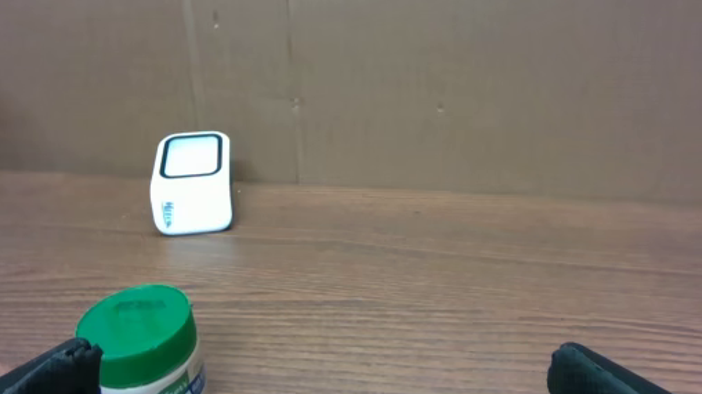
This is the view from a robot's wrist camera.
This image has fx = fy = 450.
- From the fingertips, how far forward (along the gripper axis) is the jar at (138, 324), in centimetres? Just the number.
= 13.6
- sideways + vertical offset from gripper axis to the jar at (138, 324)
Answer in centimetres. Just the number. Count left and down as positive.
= [11.7, 10.4]
